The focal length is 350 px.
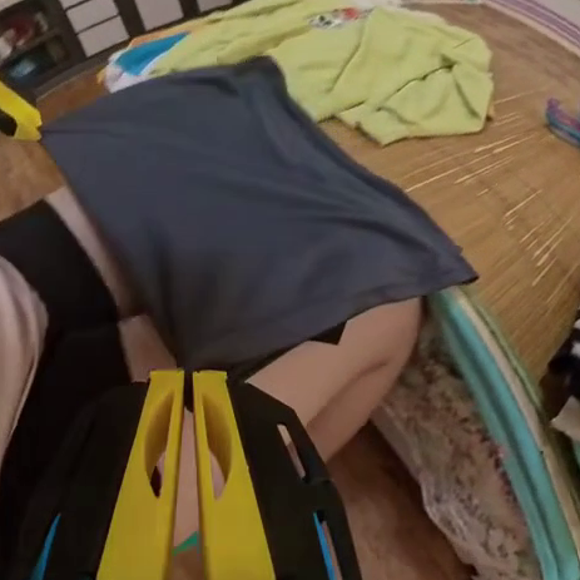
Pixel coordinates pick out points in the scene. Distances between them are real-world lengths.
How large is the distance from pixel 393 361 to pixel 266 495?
322 mm

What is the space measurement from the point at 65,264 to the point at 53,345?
0.281 feet

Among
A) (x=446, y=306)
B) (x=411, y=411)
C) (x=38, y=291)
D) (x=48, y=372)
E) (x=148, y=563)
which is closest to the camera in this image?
(x=148, y=563)

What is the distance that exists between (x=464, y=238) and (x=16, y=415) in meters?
0.48

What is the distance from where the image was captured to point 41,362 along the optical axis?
0.23 metres

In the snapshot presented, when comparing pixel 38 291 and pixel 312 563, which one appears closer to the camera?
pixel 312 563

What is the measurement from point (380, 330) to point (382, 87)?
48.6cm

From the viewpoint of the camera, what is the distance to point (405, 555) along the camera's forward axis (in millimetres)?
671

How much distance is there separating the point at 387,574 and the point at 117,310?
32.40 inches

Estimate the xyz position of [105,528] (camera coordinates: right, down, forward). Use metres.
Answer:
(-0.034, 0.046, 0.051)

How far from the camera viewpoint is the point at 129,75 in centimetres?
73.4

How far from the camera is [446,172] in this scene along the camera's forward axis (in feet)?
1.59

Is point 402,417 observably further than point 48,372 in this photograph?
Yes

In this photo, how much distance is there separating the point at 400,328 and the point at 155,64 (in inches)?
30.01

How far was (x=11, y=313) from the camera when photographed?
210mm

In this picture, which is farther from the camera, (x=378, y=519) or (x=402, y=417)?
(x=378, y=519)

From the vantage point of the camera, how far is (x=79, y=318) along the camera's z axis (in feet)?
0.96

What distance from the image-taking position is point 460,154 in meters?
0.52

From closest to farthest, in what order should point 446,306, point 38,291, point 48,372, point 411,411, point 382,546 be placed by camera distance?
point 48,372 → point 38,291 → point 446,306 → point 411,411 → point 382,546

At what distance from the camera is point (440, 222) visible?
0.42 m

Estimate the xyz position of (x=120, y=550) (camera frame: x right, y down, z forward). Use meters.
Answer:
(-0.029, 0.048, 0.048)

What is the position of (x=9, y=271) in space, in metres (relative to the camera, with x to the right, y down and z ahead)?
(-0.238, -0.030, 0.241)

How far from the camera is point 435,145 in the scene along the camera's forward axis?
0.52 m
